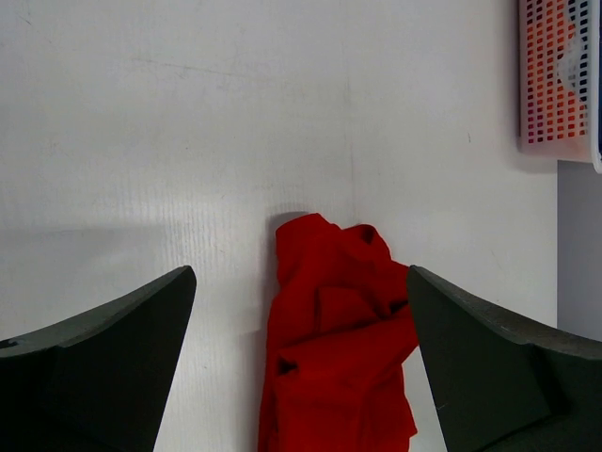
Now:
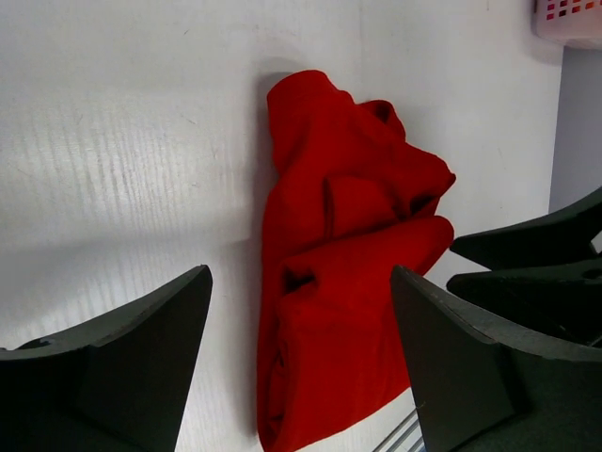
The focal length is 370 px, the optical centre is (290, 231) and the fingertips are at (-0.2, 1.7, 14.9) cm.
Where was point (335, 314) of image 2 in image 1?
[318, 394]
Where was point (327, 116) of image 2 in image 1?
[318, 245]
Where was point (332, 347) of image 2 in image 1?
[315, 420]
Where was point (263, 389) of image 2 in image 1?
[263, 451]
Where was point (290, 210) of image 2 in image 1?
[287, 313]
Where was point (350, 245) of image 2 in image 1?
[332, 340]
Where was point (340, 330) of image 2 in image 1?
[323, 406]
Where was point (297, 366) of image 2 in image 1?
[285, 433]
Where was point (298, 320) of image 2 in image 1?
[288, 397]
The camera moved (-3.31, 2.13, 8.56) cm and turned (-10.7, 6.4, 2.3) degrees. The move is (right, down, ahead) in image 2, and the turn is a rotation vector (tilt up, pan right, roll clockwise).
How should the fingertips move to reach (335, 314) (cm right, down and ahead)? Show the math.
In image 1: (318, 394)
Lens distortion: small
With the camera's turn undone = (318, 394) rotated by (10.7, -6.4, -2.3) degrees = (281, 316)
Shift in x = 281 − 335 = -54 px
Pixels from centre = 281 − 290 = -9 px
Depth = (focal length × move right − pixels from centre × move ahead) / shift = (370 × (-3.31) − (-9) × 8.56) / (-54) = (-1224.7 − (-77.04)) / (-54) = -1147.66 / (-54) = 21.3 cm
Right of the camera = (x − centre x) × depth / focal length = (335 − 290) × 21.3 / 370 = 2.6 cm
Down from the camera = (y − centre y) × depth / focal length = (314 − 231) × 21.3 / 370 = 4.8 cm
Offset = (right, down, depth) − fingertips = (2.6, 4.8, 21.3) − (-0.2, 1.7, 14.9) = (2.8, 3.1, 6.4) cm
Would the fingertips close on that exact spot? no
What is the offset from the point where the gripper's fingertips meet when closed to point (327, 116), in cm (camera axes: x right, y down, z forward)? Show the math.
In image 1: (318, 245)
Lens distortion: small
With the camera's turn undone = (318, 245) rotated by (10.7, -6.4, -2.3) degrees = (276, 175)
Shift in y = 175 − 116 = 59 px
Pixels from centre = 175 − 231 = -56 px
Depth = (focal length × move down − pixels from centre × move ahead) / shift = (370 × 2.13 − (-56) × 8.56) / 59 = (788.1 − (-479.36)) / 59 = 1267.46 / 59 = 21.5 cm
Right of the camera = (x − centre x) × depth / focal length = (327 − 290) × 21.5 / 370 = 2.1 cm
Down from the camera = (y − centre y) × depth / focal length = (116 − 231) × 21.5 / 370 = -6.7 cm
Offset = (right, down, depth) − fingertips = (2.1, -6.7, 21.5) − (-0.2, 1.7, 14.9) = (2.3, -8.4, 6.6) cm
Would the fingertips close on that exact spot? no
